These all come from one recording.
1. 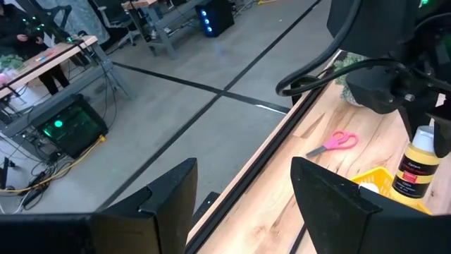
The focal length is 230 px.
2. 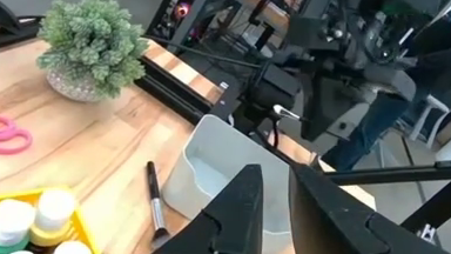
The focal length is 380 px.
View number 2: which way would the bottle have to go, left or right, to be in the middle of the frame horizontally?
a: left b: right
b
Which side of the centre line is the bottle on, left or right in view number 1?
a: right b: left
a
